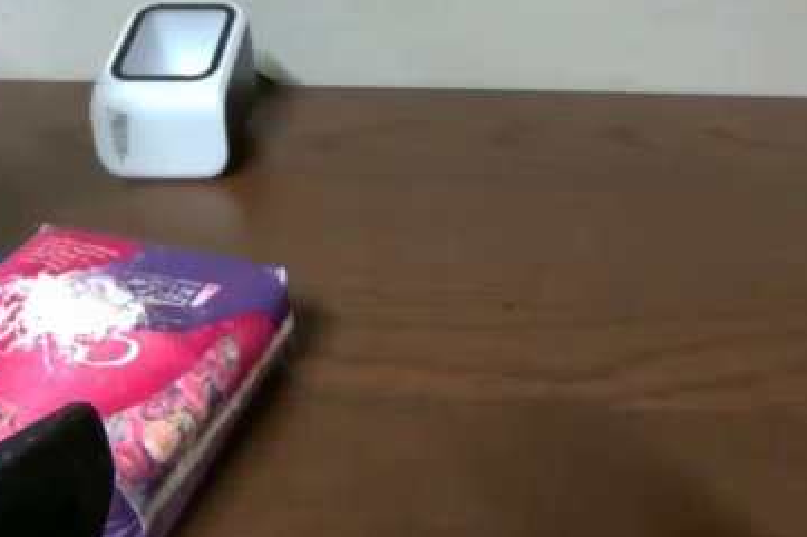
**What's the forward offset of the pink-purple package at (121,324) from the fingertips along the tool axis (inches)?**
6.0 in

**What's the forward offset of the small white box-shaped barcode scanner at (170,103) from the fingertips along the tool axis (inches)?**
14.5 in

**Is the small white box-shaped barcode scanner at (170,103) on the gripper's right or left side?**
Left

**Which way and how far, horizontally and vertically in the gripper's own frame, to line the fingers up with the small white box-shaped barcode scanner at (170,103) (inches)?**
7.3 in to the left and 2.5 in down

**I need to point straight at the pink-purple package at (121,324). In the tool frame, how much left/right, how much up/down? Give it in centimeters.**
12.7 cm to the left and 8.3 cm down

